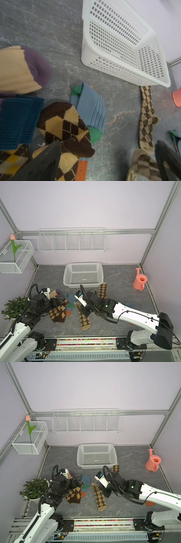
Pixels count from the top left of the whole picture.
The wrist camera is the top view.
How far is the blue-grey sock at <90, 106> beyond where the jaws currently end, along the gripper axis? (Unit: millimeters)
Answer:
140
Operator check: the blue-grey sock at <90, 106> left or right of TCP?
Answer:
left
